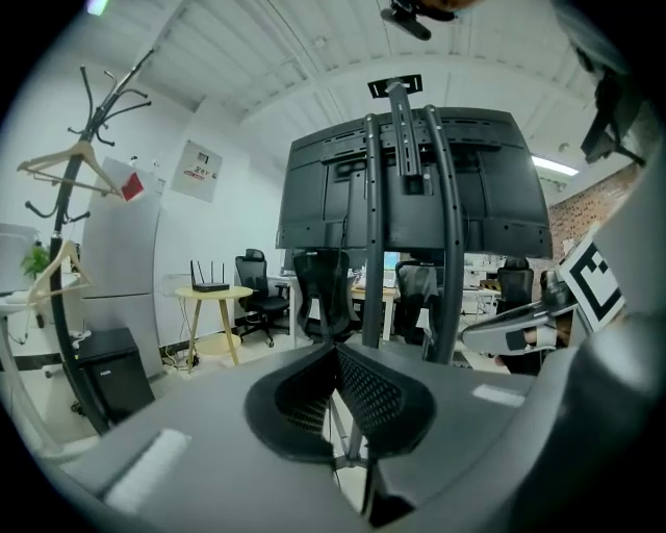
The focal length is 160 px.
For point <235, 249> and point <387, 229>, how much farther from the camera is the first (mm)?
About 1267 mm.
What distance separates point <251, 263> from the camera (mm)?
About 1959 mm.
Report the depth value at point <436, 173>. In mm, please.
About 413 mm.
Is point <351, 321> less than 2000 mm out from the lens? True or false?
True.
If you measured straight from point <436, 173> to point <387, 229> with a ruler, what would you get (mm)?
About 259 mm.
